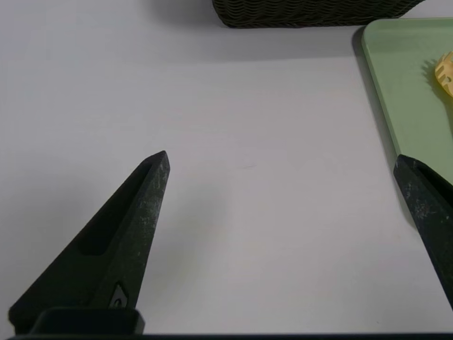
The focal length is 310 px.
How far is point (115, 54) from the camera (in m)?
0.334
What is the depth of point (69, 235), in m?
0.257
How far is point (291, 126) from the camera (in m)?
0.314
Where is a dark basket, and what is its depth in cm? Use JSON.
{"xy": [241, 13], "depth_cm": 33.1}
